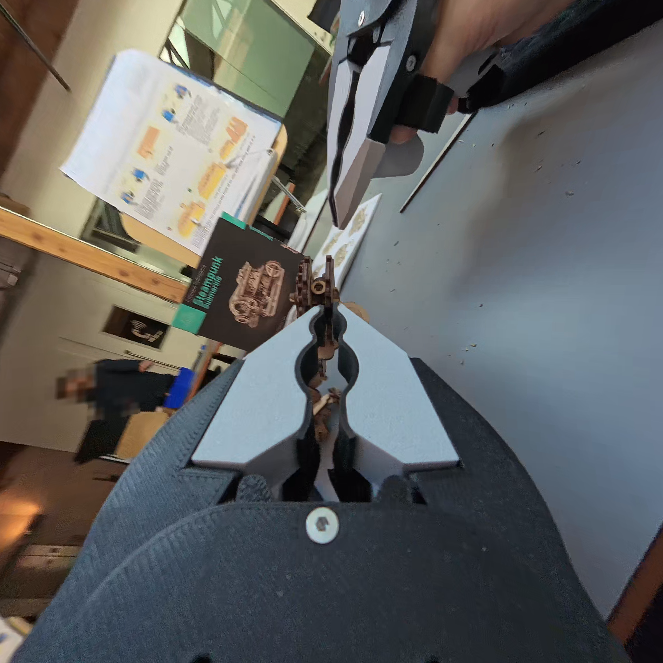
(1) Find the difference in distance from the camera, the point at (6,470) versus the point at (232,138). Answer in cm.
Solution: roughly 393.3 cm
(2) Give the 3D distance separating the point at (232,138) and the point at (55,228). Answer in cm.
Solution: roughly 409.1 cm
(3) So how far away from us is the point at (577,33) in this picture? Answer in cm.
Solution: roughly 16.7 cm
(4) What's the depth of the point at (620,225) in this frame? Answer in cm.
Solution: roughly 12.7 cm
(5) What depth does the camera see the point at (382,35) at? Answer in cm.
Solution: roughly 15.0 cm
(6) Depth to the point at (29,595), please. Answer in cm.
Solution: roughly 470.1 cm
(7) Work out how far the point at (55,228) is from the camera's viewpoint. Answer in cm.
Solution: roughly 321.4 cm
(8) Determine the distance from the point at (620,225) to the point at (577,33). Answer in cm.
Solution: roughly 13.8 cm
